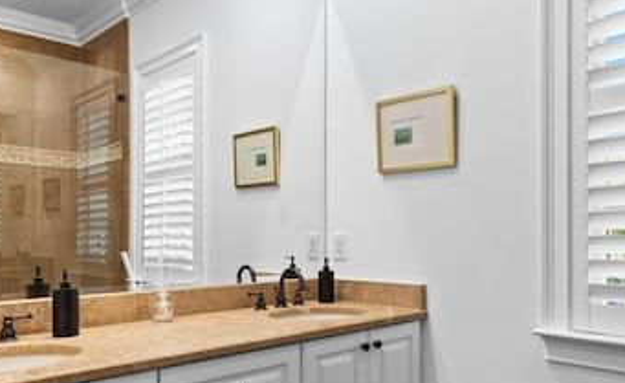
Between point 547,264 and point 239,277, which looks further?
point 239,277

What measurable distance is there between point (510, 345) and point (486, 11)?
45.6 inches

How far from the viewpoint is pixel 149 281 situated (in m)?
2.01

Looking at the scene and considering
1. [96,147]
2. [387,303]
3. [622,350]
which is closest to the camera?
[622,350]

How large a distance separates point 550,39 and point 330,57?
1.00 metres

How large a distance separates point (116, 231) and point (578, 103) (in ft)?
5.01

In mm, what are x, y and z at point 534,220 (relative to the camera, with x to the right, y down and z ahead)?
(729, 99, 1865)

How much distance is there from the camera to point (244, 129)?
2.44 meters

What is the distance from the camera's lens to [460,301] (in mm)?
2059

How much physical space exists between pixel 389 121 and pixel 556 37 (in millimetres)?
695

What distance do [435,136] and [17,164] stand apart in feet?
4.54

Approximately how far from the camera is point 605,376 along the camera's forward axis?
1660 mm

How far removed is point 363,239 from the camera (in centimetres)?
242

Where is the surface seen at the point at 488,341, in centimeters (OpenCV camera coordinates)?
(62, 53, 197)

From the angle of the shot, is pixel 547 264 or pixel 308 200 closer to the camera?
pixel 547 264

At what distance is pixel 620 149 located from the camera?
1.70 m

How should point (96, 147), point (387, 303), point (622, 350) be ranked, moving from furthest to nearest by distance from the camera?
point (387, 303) → point (96, 147) → point (622, 350)

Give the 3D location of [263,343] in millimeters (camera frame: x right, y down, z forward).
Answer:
(-138, 430, 1597)

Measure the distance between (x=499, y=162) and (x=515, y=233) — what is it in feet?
0.83

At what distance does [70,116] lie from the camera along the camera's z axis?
1.85 metres

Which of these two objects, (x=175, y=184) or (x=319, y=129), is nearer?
(x=175, y=184)

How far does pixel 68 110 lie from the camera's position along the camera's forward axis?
1853 millimetres

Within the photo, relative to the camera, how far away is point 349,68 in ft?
8.28
